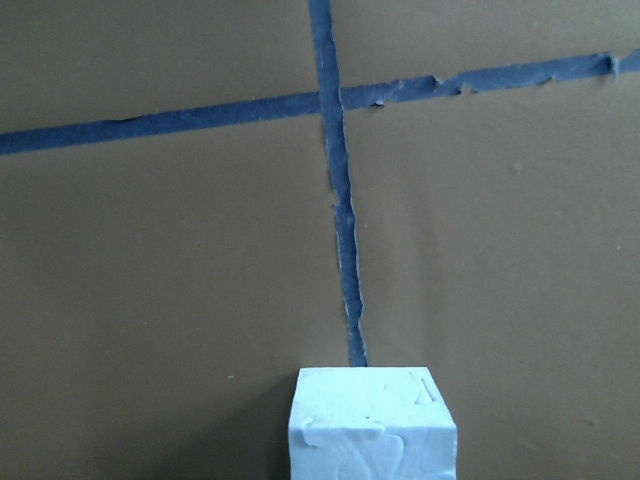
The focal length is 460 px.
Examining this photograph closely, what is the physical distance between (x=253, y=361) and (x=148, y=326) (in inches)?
2.09

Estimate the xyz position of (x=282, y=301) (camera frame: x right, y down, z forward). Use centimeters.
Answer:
(-1.8, 3.0, 21.9)

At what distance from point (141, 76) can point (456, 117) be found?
145 millimetres

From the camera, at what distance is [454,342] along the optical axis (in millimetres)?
218

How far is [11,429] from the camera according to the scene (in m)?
0.229

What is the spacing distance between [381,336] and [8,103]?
0.206m

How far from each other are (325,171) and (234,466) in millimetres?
150

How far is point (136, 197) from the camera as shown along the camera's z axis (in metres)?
0.217

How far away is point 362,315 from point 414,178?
0.068 meters

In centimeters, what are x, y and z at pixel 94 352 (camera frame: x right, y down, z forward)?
(-11.0, 5.5, 22.4)

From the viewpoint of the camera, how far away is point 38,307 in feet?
0.732

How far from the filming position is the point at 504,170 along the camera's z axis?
0.692ft

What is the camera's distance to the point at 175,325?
0.222m

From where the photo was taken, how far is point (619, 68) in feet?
0.675

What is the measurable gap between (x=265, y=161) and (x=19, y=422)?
178 mm

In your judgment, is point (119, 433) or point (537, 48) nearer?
point (537, 48)

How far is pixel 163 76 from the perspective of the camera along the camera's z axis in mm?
212

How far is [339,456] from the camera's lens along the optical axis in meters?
0.163

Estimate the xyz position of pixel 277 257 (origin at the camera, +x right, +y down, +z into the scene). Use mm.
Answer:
(-21, 9, 218)

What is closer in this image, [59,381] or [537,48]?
[537,48]
